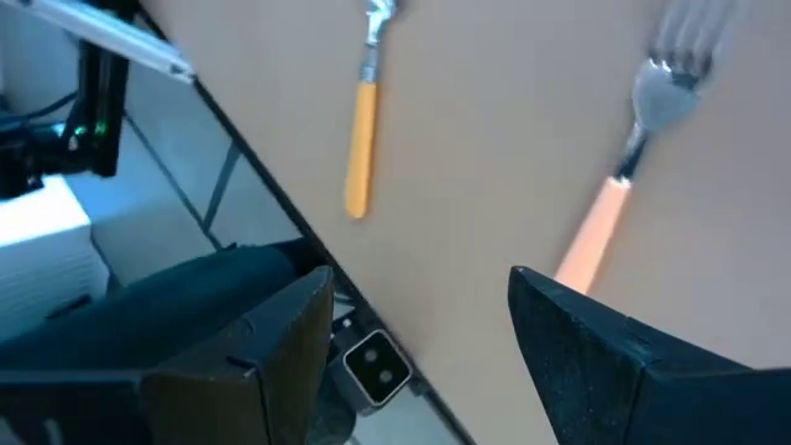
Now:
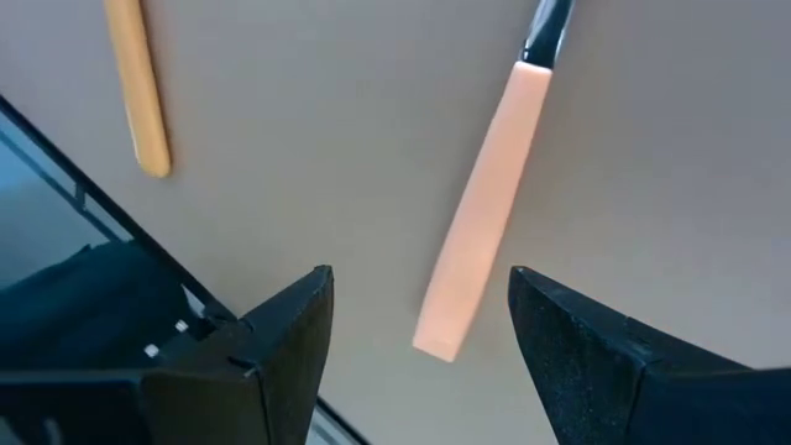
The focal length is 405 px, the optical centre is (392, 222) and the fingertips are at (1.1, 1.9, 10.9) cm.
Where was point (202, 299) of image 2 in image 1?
[356, 306]
